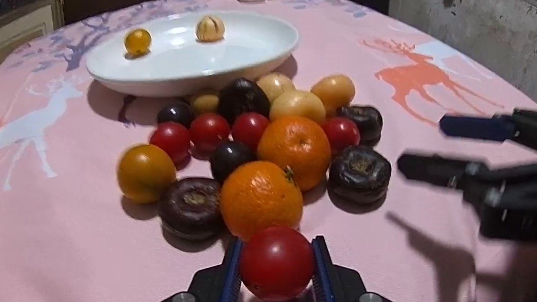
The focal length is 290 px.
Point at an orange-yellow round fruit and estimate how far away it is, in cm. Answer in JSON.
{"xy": [260, 196], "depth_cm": 13.8}
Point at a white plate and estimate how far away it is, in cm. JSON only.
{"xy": [180, 64], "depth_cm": 31.6}
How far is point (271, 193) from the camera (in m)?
0.140
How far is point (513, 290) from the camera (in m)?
0.127
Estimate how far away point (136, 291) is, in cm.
13.3
